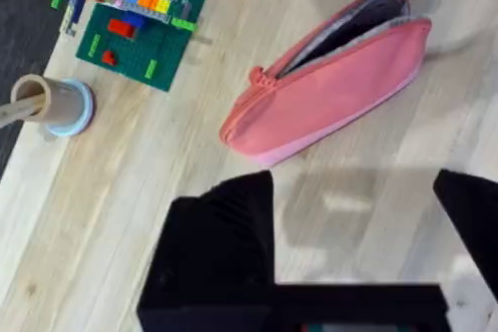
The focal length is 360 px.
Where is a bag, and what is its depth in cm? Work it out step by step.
Position in the image: (353, 62)
Opposite edges: (227, 145), (420, 17)
Apparent size = √((420 - 227)² + (145 - 17)²) = 232 px
Real size ≈ 21.7 cm
Depth = focal length · real size / apparent size = 360 · 21.7 / 232 = 33.7 cm
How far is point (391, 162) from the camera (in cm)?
39.3
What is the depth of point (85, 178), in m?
0.494
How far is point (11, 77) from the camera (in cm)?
172.0
